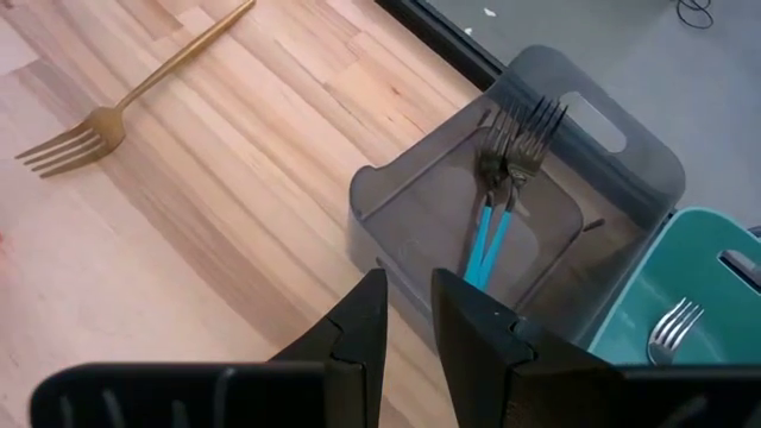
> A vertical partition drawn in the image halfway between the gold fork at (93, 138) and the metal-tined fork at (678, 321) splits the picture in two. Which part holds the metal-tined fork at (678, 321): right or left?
right
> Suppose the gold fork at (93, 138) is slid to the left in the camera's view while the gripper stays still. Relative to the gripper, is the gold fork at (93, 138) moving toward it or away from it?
away from it
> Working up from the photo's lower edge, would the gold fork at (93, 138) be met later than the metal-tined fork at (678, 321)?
yes
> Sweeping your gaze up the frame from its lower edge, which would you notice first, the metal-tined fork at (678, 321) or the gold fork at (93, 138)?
the metal-tined fork
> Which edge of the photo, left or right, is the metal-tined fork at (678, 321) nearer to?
right
